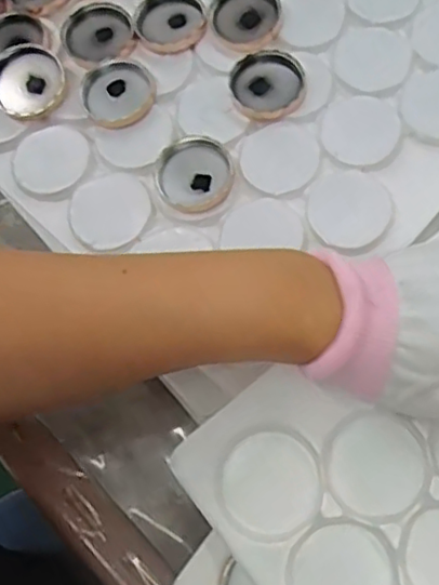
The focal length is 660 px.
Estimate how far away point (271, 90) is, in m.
0.423
